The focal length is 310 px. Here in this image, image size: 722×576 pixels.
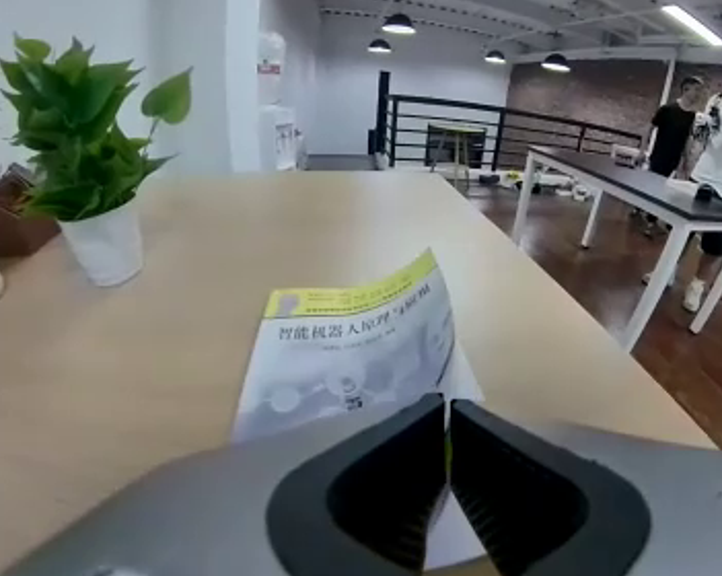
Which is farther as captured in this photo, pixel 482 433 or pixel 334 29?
pixel 334 29

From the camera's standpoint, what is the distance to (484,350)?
27.8 centimetres

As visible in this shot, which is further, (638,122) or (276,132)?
(638,122)

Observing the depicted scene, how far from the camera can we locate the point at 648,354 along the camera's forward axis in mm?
1118

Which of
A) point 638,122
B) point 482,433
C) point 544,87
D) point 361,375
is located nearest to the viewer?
point 482,433

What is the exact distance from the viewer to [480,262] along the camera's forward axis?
418 millimetres

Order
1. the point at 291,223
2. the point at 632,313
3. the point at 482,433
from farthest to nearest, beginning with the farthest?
the point at 632,313
the point at 291,223
the point at 482,433

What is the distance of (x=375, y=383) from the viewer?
24.6 centimetres

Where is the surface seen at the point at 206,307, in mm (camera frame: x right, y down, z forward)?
(-171, 24, 345)

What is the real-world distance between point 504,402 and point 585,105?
654.8 centimetres

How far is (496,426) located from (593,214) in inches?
100.96

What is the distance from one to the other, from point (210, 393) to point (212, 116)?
1.31 meters

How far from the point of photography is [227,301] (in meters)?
0.35

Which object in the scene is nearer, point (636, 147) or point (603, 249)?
point (603, 249)

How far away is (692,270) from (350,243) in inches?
120.70

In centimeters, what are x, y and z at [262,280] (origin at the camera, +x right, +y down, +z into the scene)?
(-12.0, -0.7, 38.4)

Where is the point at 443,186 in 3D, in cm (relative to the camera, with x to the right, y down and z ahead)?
(20.5, -26.3, 74.5)

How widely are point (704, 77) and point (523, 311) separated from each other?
569.4cm

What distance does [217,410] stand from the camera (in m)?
0.24

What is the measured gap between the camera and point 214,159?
127.6cm

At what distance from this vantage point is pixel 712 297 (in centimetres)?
99.1

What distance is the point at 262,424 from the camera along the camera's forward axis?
0.712 ft

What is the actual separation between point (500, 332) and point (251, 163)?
1619mm
